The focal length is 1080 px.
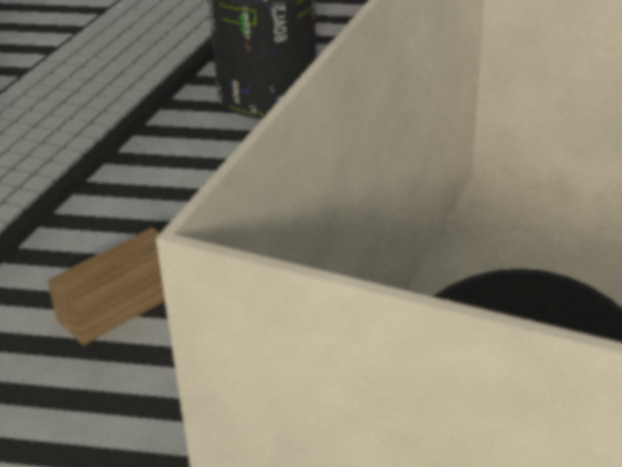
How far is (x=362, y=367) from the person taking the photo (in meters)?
0.360

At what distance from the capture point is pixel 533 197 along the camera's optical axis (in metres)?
0.757

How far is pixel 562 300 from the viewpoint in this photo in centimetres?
56.2

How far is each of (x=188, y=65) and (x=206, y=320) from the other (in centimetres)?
56.1

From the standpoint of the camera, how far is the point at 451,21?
2.096 ft

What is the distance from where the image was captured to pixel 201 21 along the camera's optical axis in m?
0.971

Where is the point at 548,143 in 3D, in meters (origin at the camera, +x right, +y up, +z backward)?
(0.162, 0.061, -0.743)

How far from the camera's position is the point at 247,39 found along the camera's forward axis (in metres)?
0.816

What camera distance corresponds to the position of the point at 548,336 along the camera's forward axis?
32.1 centimetres

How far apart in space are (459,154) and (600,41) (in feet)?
0.378

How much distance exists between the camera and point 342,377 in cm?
36.7

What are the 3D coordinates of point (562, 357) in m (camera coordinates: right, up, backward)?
(0.075, -0.037, -0.323)
